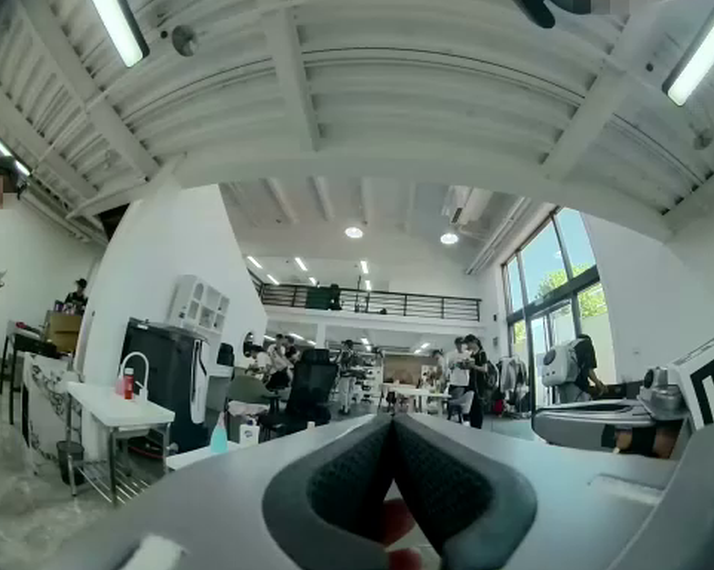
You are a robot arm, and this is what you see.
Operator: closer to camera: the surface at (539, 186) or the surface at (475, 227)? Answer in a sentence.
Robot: Between the surface at (539, 186) and the surface at (475, 227), the lens is nearest to the surface at (539, 186).
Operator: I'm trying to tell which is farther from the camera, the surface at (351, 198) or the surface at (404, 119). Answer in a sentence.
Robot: Of the surface at (351, 198) and the surface at (404, 119), the one farther from the camera is the surface at (351, 198).
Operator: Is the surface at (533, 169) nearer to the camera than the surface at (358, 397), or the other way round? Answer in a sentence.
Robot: Comparing the surface at (358, 397) with the surface at (533, 169), the nearer to the camera is the surface at (533, 169).
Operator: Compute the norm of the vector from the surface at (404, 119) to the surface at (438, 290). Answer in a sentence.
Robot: The surface at (404, 119) and the surface at (438, 290) are 5.95 metres apart.
